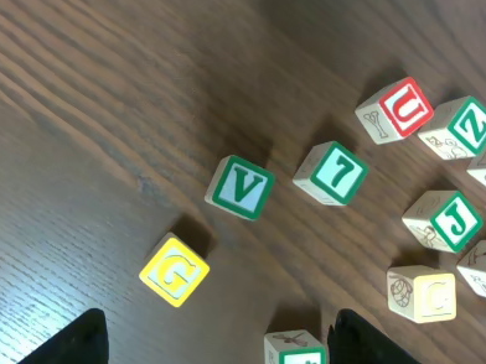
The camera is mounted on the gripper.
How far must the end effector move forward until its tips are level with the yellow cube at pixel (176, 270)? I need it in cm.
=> 11.5 cm.
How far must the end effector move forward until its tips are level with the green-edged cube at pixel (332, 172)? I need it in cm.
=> 15.5 cm.
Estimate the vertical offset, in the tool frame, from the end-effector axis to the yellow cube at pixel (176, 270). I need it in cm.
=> Down 6.9 cm.
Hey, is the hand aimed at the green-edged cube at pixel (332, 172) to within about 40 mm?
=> No.
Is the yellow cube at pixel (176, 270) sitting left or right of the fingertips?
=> Left.
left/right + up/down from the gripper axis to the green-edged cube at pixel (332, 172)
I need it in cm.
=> Right 7.2 cm, down 2.6 cm.
